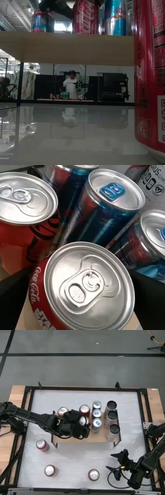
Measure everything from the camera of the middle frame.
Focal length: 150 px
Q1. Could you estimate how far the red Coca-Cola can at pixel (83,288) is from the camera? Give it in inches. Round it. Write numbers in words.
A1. Three inches

